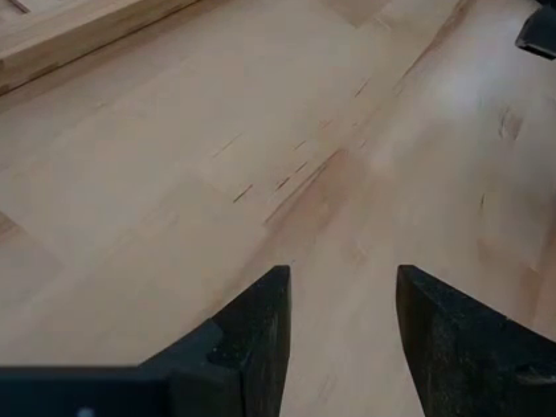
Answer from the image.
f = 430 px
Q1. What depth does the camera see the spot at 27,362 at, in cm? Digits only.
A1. 14.3

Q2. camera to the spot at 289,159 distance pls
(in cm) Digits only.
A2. 22.2

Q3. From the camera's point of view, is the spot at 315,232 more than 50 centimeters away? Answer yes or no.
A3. no

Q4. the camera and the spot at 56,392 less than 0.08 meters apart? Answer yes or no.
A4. yes

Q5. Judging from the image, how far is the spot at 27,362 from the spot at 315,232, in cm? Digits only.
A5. 12.3

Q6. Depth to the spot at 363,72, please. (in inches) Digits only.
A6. 11.0

